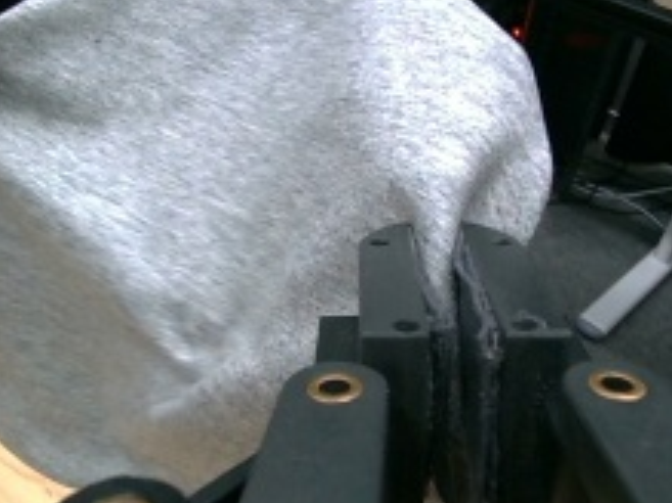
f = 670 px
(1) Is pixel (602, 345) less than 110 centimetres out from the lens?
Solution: no
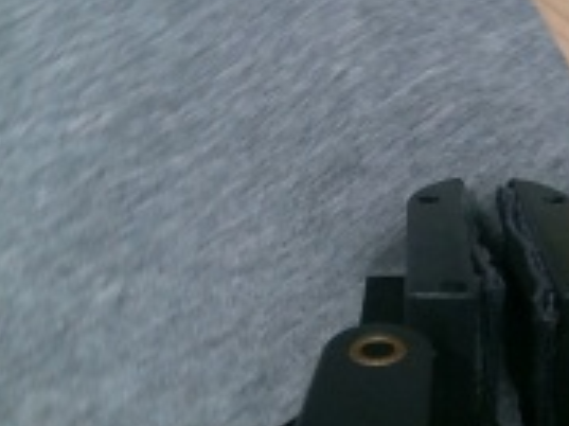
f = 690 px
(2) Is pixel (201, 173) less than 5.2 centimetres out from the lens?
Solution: no
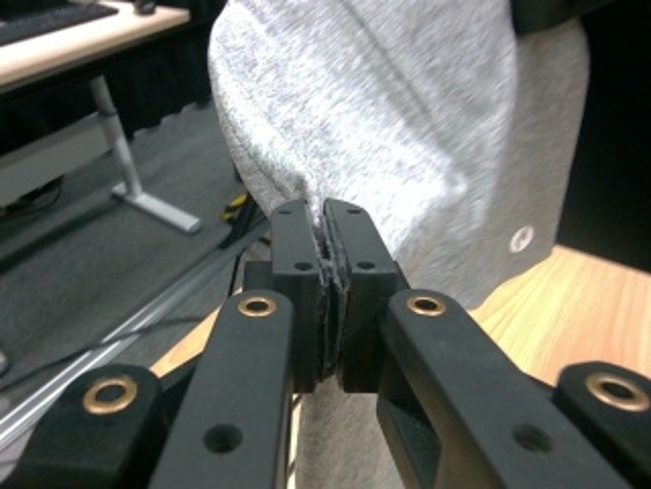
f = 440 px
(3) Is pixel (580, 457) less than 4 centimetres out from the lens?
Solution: no
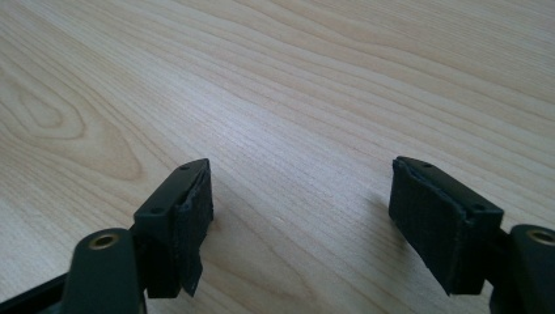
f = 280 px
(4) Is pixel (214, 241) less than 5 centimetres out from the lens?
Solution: no
